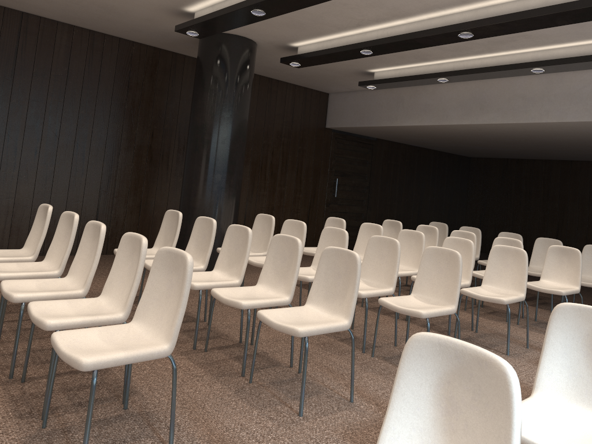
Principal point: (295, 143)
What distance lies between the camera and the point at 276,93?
30.5 feet

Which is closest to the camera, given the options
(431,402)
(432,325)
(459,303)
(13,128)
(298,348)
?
(431,402)

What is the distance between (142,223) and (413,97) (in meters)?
4.84

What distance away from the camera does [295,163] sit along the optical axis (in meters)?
9.62

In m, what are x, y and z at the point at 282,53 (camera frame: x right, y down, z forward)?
(-0.19, -1.31, 7.37)

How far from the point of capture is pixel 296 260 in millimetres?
3728

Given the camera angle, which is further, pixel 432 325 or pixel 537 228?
pixel 537 228

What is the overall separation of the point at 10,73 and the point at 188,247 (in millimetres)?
3617

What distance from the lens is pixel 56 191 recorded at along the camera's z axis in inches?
270

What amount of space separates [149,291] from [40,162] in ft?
15.8

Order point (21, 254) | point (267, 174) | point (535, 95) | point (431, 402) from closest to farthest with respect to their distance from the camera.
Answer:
point (431, 402) < point (21, 254) < point (535, 95) < point (267, 174)

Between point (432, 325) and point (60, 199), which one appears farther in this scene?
point (60, 199)

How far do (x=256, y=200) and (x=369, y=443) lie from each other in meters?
6.52

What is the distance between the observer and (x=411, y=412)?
4.99 feet

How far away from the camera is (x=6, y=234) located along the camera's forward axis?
6.47 metres

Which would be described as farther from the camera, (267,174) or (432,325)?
(267,174)

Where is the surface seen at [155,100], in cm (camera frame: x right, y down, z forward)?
(-216, -66, 777)

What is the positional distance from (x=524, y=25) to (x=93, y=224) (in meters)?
3.97

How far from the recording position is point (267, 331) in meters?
4.40

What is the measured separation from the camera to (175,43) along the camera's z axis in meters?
7.40

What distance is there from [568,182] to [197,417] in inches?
444

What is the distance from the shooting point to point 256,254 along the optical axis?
5673 millimetres

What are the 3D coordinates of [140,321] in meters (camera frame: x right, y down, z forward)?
(-0.82, 0.94, 2.68)
